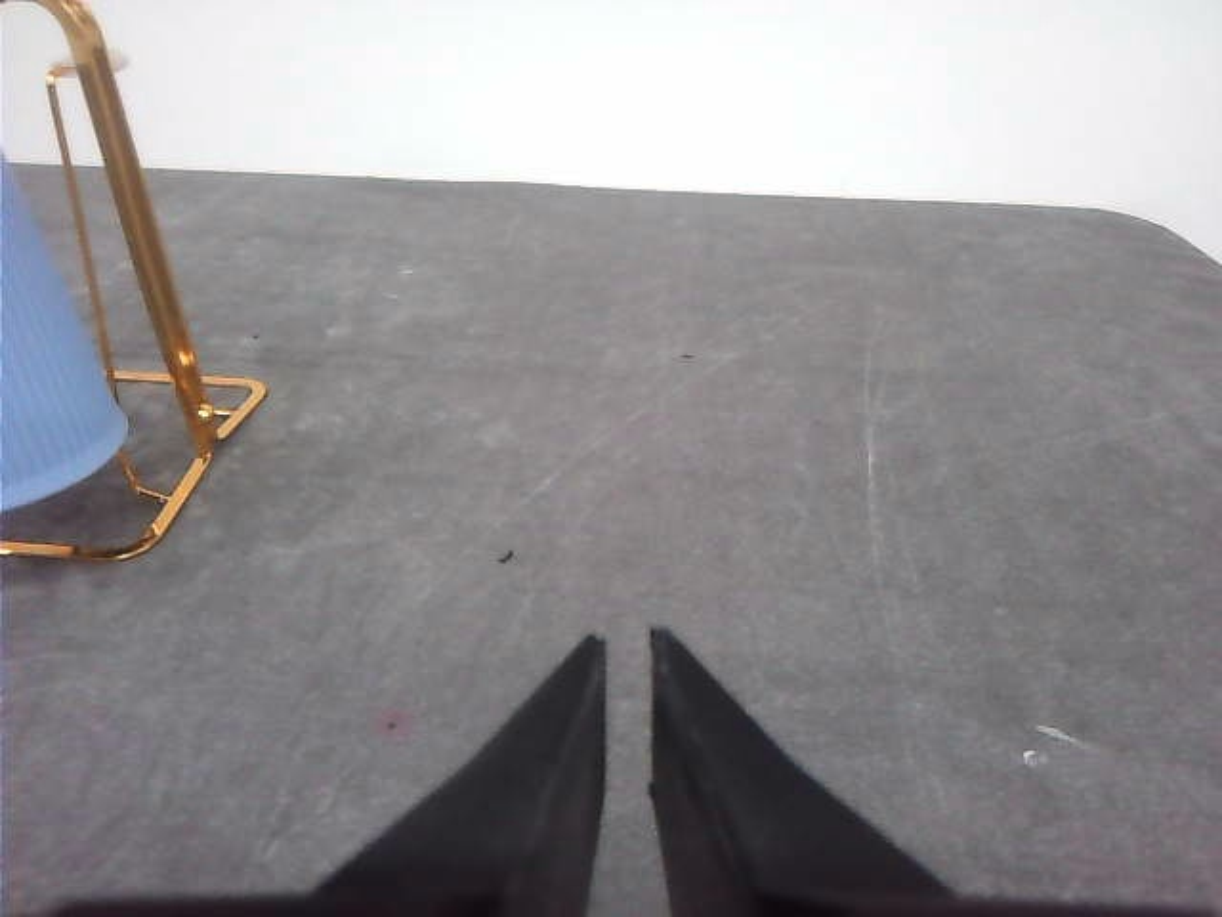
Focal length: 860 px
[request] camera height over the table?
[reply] 20.5 centimeters
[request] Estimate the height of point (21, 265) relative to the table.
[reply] 10.4 centimeters
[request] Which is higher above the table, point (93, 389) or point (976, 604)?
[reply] point (93, 389)
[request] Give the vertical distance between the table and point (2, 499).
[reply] 4.4 centimeters
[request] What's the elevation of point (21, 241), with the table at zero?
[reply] 11.0 centimeters
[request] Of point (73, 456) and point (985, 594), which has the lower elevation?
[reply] point (985, 594)
